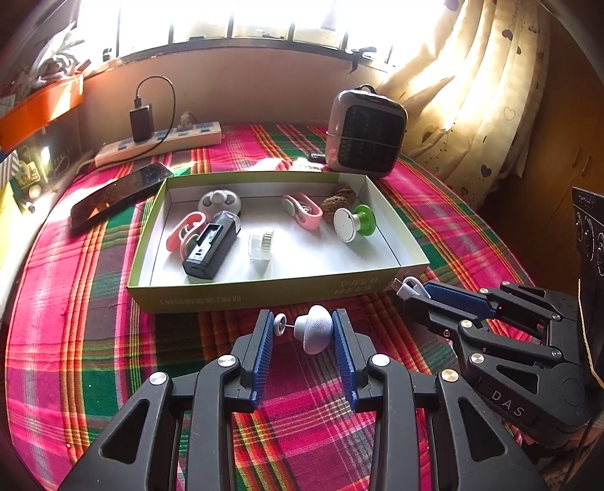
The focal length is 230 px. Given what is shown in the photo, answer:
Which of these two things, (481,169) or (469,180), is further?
(469,180)

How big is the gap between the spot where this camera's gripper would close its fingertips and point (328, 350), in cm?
4.6

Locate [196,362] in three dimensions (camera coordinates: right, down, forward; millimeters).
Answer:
(-71, 72, 134)

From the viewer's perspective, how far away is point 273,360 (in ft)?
0.48

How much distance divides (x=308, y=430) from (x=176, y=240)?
0.595 ft

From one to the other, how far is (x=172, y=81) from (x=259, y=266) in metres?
0.49

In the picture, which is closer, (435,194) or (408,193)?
(408,193)

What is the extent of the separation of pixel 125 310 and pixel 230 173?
0.17m

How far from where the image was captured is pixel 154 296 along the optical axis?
0.13 meters

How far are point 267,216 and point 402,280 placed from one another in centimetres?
14.8

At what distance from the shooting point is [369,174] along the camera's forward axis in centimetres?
33.5

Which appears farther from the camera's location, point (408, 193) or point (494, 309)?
point (408, 193)

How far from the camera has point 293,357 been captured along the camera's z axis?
15.0 cm

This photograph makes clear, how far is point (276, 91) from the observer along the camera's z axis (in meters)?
0.45

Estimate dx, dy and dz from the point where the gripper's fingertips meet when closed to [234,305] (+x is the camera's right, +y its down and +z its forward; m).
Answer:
(-0.047, 0.000, 0.027)

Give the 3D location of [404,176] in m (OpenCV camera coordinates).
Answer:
(0.195, -0.153, 0.395)

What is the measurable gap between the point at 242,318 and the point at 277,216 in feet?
0.40

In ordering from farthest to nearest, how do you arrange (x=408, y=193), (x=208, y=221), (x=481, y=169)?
(x=481, y=169)
(x=408, y=193)
(x=208, y=221)

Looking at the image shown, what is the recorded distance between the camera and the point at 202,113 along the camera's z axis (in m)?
0.43

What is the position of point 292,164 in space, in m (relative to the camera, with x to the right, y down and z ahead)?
(-0.015, -0.139, 0.332)

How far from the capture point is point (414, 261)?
7.91 inches

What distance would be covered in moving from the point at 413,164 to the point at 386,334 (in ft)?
1.46

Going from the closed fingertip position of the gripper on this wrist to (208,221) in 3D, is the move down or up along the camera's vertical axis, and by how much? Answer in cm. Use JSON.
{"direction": "up", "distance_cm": 6.8}

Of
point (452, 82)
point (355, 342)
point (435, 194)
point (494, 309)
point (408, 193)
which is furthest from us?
point (452, 82)

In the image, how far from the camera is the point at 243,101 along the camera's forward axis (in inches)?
17.37

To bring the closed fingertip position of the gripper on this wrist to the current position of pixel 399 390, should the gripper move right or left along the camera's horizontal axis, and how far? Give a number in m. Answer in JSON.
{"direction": "right", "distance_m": 0.031}

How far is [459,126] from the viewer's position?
1.737ft
